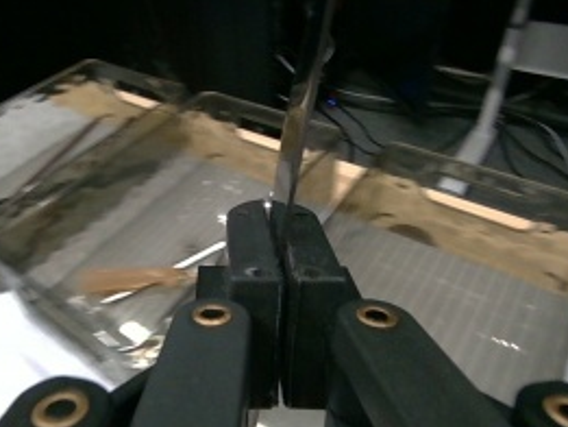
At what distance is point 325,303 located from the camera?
0.078 m

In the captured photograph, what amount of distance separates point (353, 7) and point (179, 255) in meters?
1.535

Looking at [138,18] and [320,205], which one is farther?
[138,18]

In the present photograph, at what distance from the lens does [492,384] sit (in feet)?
1.073

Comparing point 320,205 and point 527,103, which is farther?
point 527,103

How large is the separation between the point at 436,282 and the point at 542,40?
1385mm

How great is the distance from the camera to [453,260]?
40.4 centimetres

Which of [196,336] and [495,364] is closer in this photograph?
[196,336]

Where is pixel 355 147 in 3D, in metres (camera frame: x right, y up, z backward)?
(0.241, 0.230, -1.678)

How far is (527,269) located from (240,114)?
0.278 metres

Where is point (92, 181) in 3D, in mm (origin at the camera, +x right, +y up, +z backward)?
(-161, 26, -380)

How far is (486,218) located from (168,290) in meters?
0.259

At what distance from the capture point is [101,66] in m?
0.534

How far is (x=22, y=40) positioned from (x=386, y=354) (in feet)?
4.155

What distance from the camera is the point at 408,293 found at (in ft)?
1.248

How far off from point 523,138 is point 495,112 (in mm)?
177

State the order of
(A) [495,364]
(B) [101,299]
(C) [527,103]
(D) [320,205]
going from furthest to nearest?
1. (C) [527,103]
2. (D) [320,205]
3. (B) [101,299]
4. (A) [495,364]

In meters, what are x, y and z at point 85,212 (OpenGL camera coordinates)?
(-0.170, 0.001, -0.388)

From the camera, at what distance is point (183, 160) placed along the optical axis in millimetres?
479

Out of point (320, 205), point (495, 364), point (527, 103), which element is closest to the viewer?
point (495, 364)

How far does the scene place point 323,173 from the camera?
440mm

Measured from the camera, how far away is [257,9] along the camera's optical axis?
1392 mm

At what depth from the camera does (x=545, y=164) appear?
1.590 m
